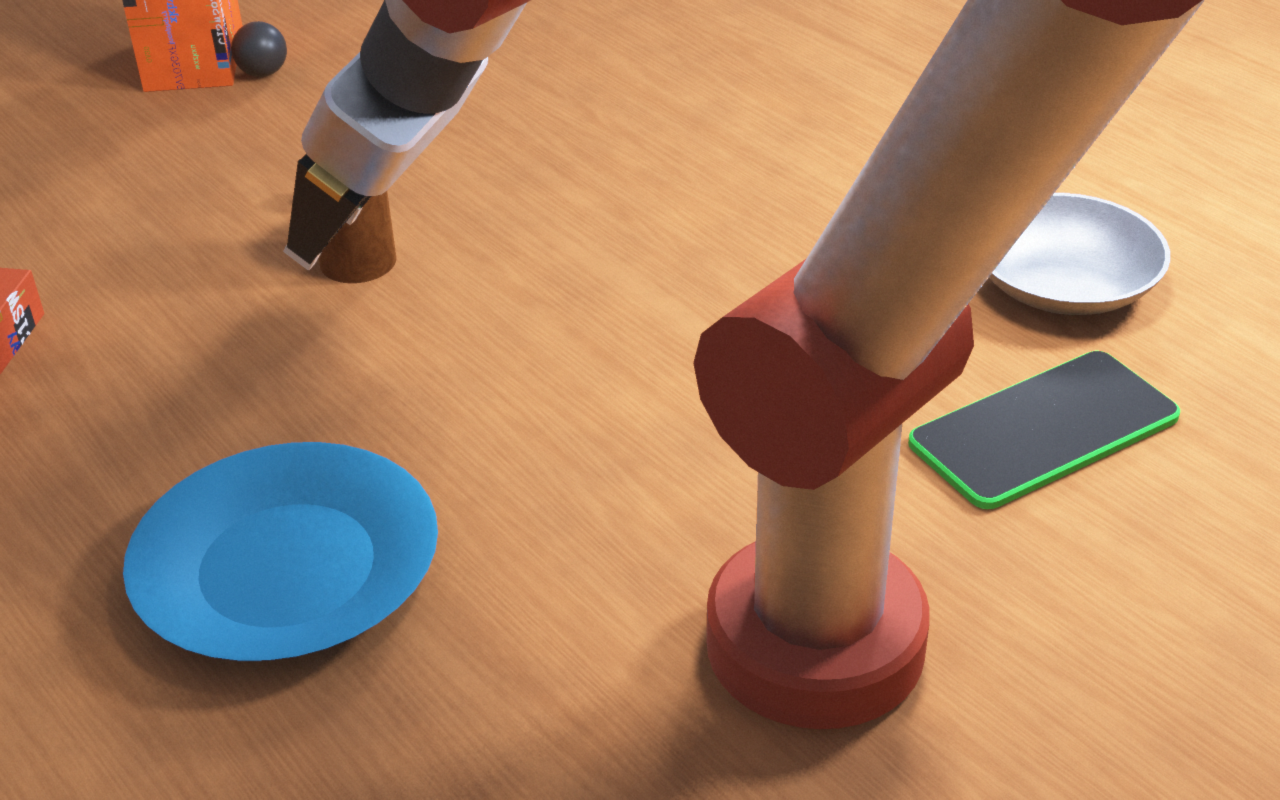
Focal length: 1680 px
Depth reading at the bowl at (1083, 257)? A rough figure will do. Approximately 110 centimetres.
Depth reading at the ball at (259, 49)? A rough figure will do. Approximately 130 centimetres.
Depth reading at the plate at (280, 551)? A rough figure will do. Approximately 91 centimetres.
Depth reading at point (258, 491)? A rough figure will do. Approximately 94 centimetres.
